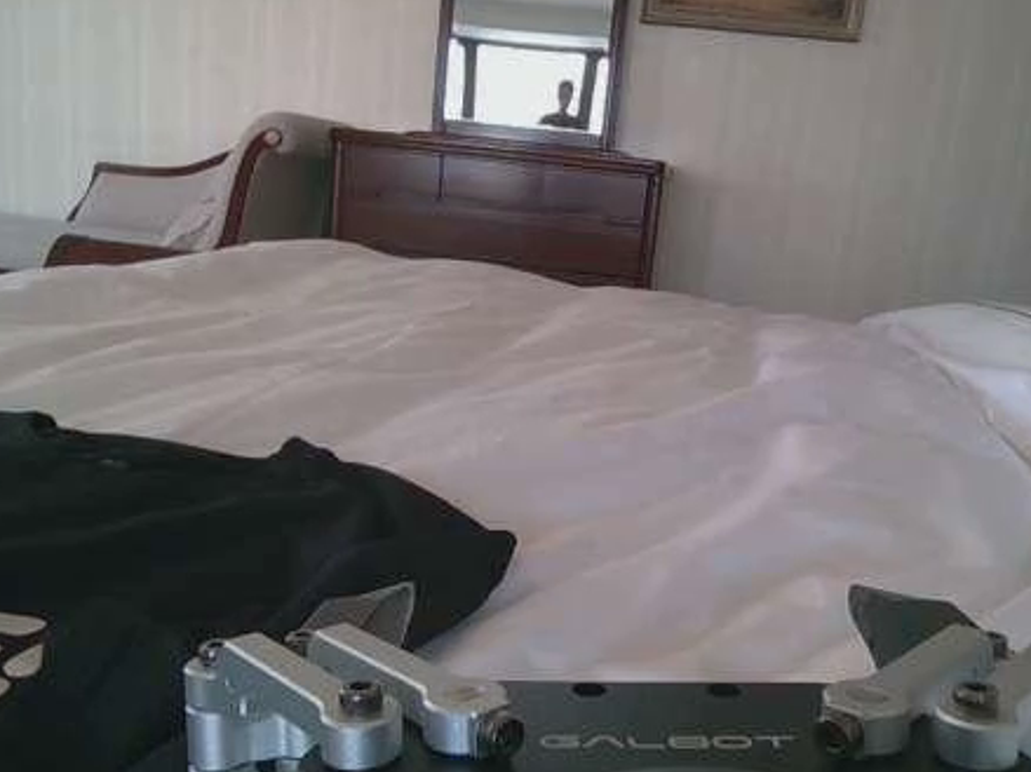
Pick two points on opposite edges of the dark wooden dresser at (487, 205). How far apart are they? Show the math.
True size: about 113.4 cm
Endpoints: (333, 190), (655, 223)
Apparent size = sqrt((655 - 333)^2 + (223 - 190)^2) = 324 px
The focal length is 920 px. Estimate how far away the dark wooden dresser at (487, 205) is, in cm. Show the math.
Distance = focal length * true size / apparent size = 920 * 113.4 / 324 = 322.0 cm
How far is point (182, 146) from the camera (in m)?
3.76
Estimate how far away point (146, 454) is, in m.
0.52
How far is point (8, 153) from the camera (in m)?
3.85
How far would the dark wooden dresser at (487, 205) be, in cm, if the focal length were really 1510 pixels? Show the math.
Distance = focal length * true size / apparent size = 1510 * 113.4 / 324 = 528.5 cm
